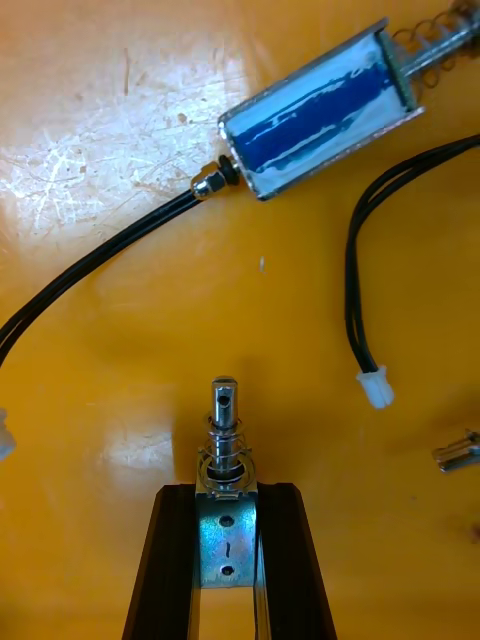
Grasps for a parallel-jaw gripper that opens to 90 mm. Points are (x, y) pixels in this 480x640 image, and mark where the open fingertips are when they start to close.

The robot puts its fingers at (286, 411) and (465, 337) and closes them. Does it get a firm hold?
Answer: Yes

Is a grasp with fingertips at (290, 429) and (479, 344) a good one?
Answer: Yes

